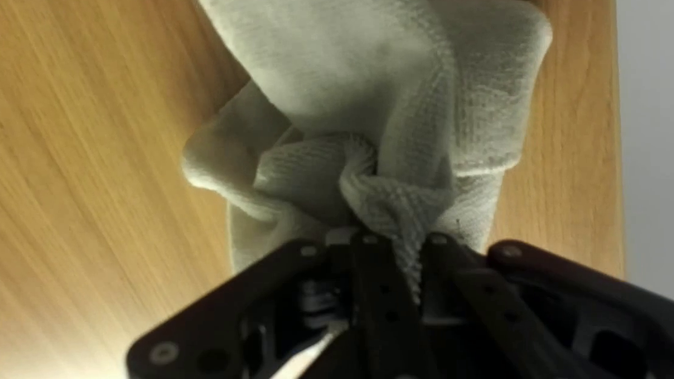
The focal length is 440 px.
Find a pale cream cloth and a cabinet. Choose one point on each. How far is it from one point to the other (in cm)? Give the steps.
Pale cream cloth: pixel (346, 59), depth ≈ 15.0 cm
Cabinet: pixel (56, 174), depth ≈ 21.6 cm
Difference in the image plane ≈ 13.9 cm
Depth difference = 21.6 - 15.0 = 6.6 cm
Distance = sqrt(difference in the image plane^2 + depth difference^2) = sqrt(13.9^2 + 6.6^2) = 15.4 cm
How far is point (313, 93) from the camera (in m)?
0.161
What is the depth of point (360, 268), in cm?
10.8
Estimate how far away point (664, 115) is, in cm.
17.8
